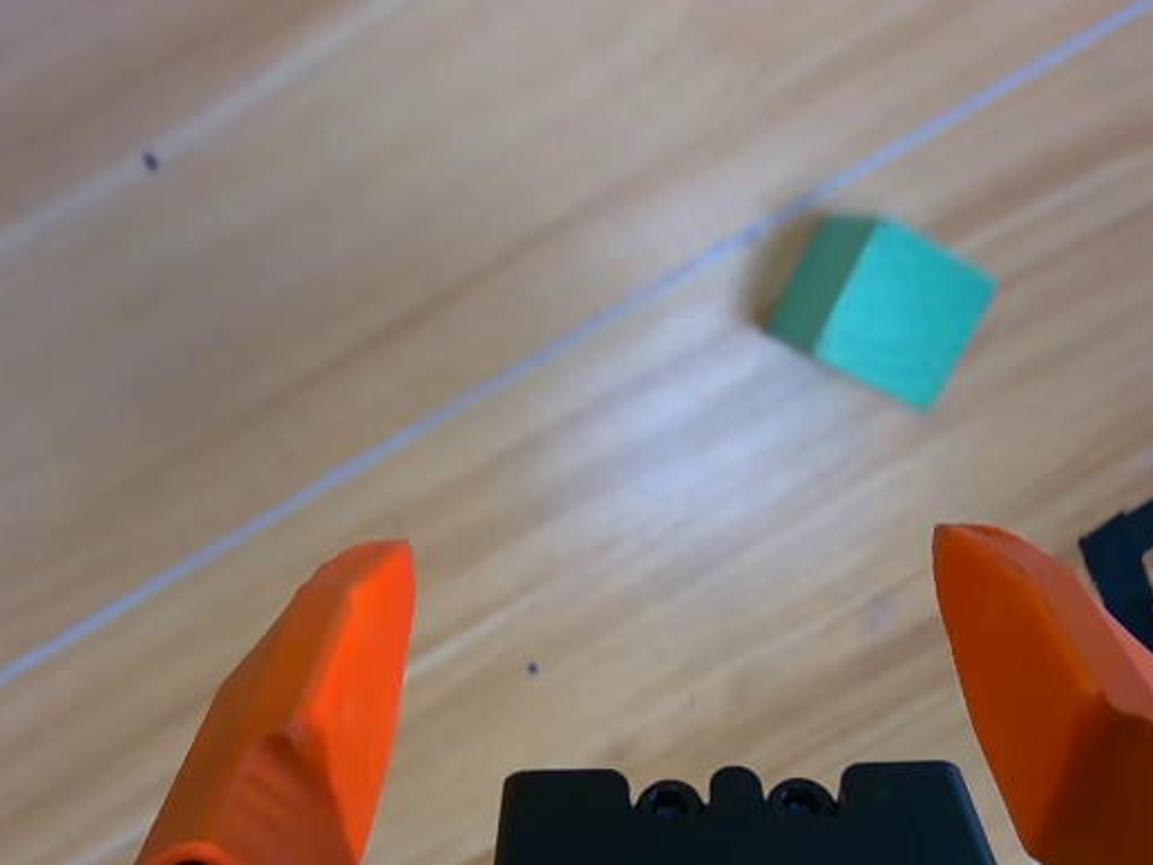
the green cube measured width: 2.1 inches
